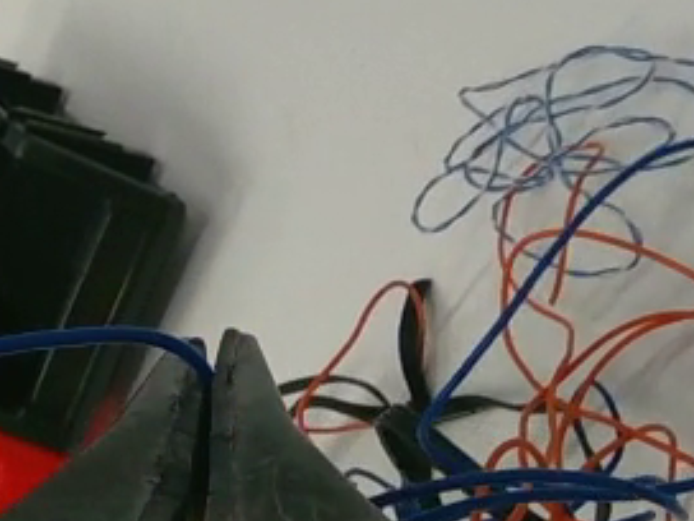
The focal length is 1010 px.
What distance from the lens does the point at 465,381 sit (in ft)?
1.077

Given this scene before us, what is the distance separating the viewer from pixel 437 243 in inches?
13.43

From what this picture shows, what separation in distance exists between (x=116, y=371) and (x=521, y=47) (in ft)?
0.684

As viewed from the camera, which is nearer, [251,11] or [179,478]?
[179,478]

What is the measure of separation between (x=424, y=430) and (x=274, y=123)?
0.454 ft

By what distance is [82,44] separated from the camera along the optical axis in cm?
49.4

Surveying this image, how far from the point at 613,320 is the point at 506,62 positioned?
0.091m

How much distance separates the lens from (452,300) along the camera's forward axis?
1.099 feet

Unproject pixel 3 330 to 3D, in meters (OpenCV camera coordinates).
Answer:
(-0.165, 0.034, 0.474)

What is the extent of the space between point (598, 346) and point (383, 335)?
78 mm

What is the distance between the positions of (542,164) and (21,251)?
292 millimetres

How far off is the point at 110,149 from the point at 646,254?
22.3cm

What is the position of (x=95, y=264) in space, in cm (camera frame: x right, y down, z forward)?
(-9.9, 0.1, 39.2)

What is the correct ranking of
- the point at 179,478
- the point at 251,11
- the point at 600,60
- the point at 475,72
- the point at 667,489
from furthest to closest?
the point at 251,11
the point at 475,72
the point at 600,60
the point at 667,489
the point at 179,478

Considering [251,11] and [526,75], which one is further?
[251,11]

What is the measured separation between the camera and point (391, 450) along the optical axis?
0.337 meters

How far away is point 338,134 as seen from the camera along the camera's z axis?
376 mm

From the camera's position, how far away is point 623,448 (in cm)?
29.1

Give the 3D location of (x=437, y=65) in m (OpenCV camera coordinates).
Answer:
(0.031, -0.067, 0.349)

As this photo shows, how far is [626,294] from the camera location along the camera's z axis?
0.297 m

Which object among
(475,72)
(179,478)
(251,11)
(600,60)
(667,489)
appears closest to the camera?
(179,478)

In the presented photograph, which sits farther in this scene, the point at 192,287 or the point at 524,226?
the point at 192,287

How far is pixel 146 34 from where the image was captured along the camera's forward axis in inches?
18.08
